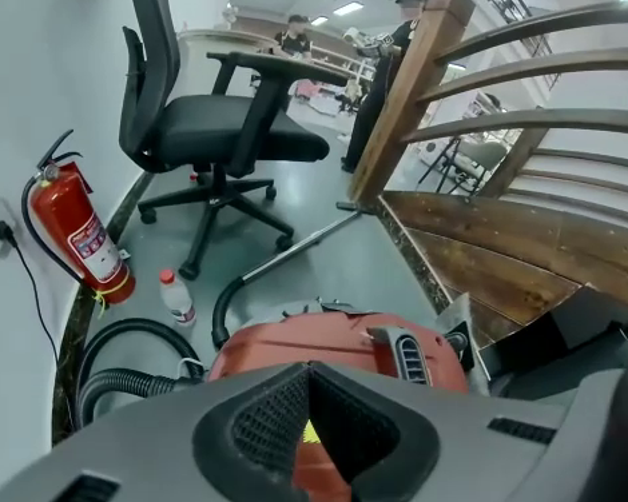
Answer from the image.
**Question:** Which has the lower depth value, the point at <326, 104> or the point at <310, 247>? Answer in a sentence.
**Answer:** The closer one is the point at <310, 247>.

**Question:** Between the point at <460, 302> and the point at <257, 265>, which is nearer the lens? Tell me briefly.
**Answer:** the point at <460, 302>

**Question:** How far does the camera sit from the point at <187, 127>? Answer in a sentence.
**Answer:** It's about 15.4 inches away.

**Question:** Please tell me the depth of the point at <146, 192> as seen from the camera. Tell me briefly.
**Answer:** Approximately 33.2 inches.

